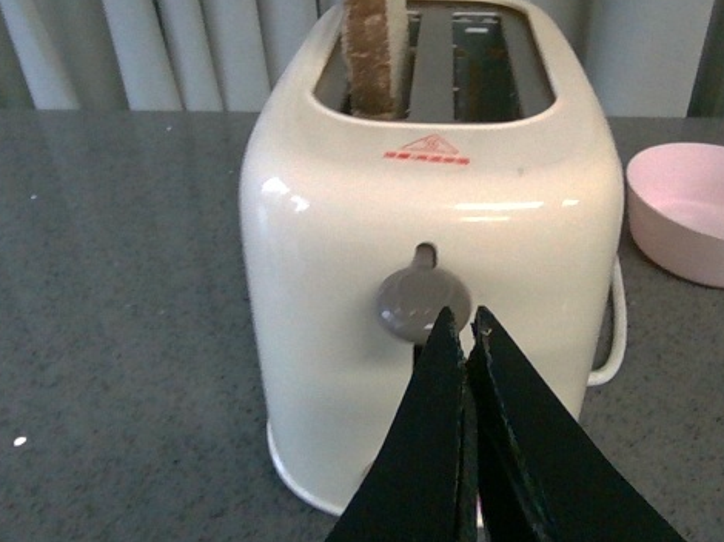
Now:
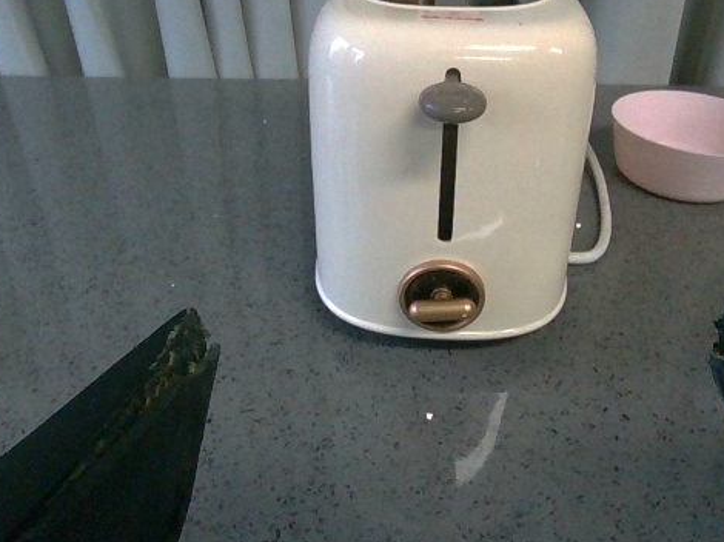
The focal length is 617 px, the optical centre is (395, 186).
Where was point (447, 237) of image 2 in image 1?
hidden
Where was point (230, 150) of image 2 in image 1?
[187, 211]
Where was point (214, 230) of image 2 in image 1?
[158, 332]
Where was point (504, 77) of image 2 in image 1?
[497, 248]
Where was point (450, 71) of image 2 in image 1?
[422, 247]
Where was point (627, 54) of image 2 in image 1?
[640, 83]
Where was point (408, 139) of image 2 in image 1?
[369, 326]
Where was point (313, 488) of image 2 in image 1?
out of view
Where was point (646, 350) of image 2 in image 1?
[674, 524]
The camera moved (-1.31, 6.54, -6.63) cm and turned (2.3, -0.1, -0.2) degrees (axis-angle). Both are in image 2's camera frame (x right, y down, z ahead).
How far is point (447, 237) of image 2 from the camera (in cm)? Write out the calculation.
Match in image 1: hidden, so can't triangulate
Depth by eye ~ 26.6 cm
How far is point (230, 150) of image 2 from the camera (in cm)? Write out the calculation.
Match in image 1: (187, 211)
Lens distortion: small
With the camera's turn undone = (187, 211) rotated by (-2.3, 0.1, 0.2) degrees = (188, 235)
Disparity in y = 235 - 150 = 85 px
Pixels from centre = 235 - 186 = 49 px
Depth = (focal length * move down - pixels from centre * move ahead) / disparity = (617 * 6.54 - 49 * (-6.63)) / 85 = (4035.18 - (-324.87)) / 85 = 4360.05 / 85 = 51.3 cm
